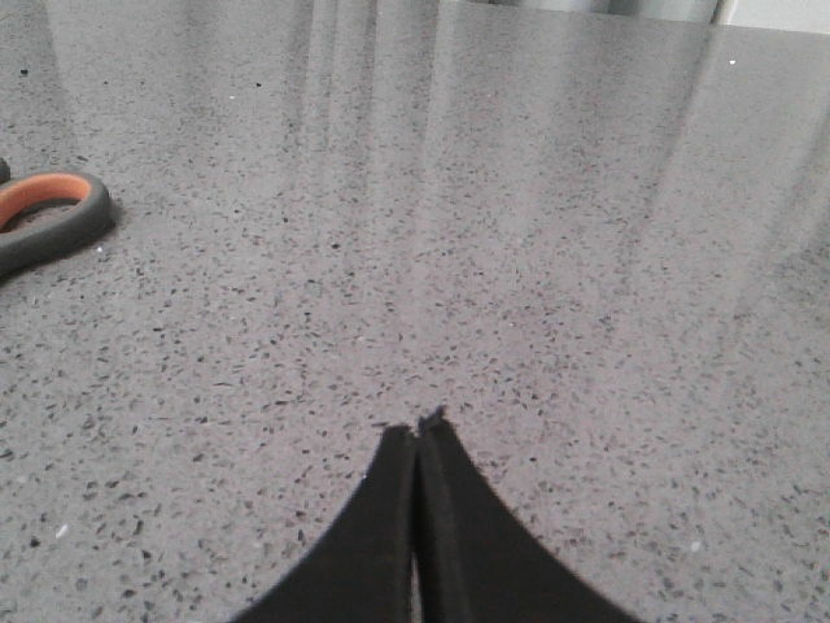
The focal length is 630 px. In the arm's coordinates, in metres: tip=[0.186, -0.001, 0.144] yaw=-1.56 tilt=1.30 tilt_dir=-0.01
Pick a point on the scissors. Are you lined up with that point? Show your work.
Scissors: at (51, 218)
Spot straight below the gripper: (414, 584)
Gap right in the image ~ -0.125 m
Gap up in the image ~ 0.120 m
Image right, in the arm's axes = (cos(yaw), sin(yaw)) = (cos(-1.56), sin(-1.56)) = (0.011, -1.000)
Image up, in the arm's axes = (-sin(yaw), cos(yaw)) = (1.000, 0.011)
Move = gap right * image right + gap up * image up = -0.125 * (0.011, -1.000) + 0.120 * (1.000, 0.011) = (0.119, 0.126) m
New position = tip + move = (0.186, -0.001) + (0.119, 0.126) = (0.305, 0.125) m
Distance to move = sqrt(0.119**2 + 0.126**2) = 0.173 m
Lined up (within 0.02 m)? 0.173 >= 0.02, so no
